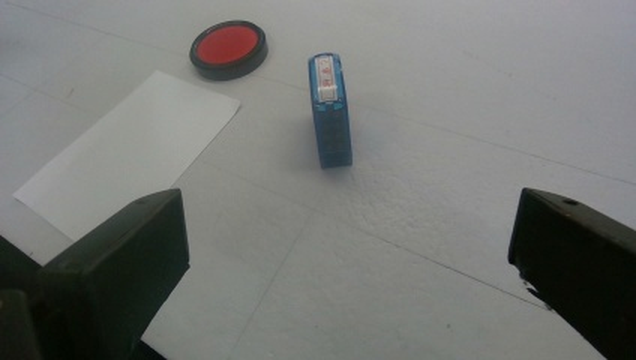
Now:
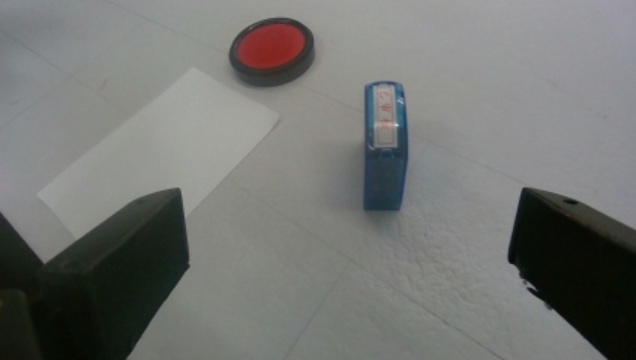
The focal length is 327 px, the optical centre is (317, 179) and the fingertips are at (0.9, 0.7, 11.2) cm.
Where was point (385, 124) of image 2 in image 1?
[327, 85]
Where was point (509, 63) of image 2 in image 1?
[432, 41]
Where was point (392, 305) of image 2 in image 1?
[352, 239]
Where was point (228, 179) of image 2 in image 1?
[199, 159]
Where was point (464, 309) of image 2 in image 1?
[411, 234]
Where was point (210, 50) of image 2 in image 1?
[172, 55]
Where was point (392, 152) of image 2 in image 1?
[334, 104]
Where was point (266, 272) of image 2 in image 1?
[239, 229]
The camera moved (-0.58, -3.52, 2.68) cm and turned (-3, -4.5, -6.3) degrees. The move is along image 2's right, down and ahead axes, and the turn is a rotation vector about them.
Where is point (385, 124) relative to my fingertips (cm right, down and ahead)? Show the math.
Match in image 1: (327, 85)
Lens distortion: small
With the camera's turn undone = (327, 85) rotated by (3, 4.5, 6.3) degrees = (365, 69)
Shift in y = 69 - 124 = -55 px
Pixels from centre = 69 - 179 = -110 px
Depth = (focal length * move down - pixels from centre * move ahead) / shift = (327 * (-3.52) - (-110) * 2.68) / (-55) = (-1151.04 - (-294.8)) / (-55) = -856.24 / (-55) = 15.6 cm
Right of the camera = (x - centre x) * depth / focal length = (385 - 317) * 15.6 / 327 = 3.2 cm
Down from the camera = (y - centre y) * depth / focal length = (124 - 179) * 15.6 / 327 = -2.6 cm
From the fingertips = (right, down, depth) - fingertips = (3.2, -2.6, 15.6) - (0.9, 0.7, 11.2) = (2.3, -3.3, 4.4) cm
Would the fingertips close on that exact spot? no
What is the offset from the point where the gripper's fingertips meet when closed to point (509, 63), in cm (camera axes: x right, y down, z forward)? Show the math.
Match in image 1: (432, 41)
Lens distortion: small
With the camera's turn undone = (432, 41) rotated by (3, 4.5, 6.3) degrees = (481, 31)
Shift in y = 31 - 63 = -32 px
Pixels from centre = 31 - 179 = -148 px
Depth = (focal length * move down - pixels from centre * move ahead) / shift = (327 * (-3.52) - (-148) * 2.68) / (-32) = (-1151.04 - (-396.64)) / (-32) = -754.4 / (-32) = 23.6 cm
Right of the camera = (x - centre x) * depth / focal length = (509 - 317) * 23.6 / 327 = 13.9 cm
Down from the camera = (y - centre y) * depth / focal length = (63 - 179) * 23.6 / 327 = -8.4 cm
From the fingertips = (right, down, depth) - fingertips = (13.9, -8.4, 23.6) - (0.9, 0.7, 11.2) = (13.0, -9.1, 12.4) cm
Would the fingertips close on that exact spot? no
